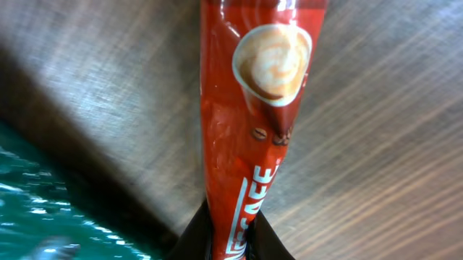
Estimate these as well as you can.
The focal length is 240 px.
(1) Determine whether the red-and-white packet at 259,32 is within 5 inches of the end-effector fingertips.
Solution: Yes.
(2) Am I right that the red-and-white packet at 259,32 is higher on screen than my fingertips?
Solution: Yes.
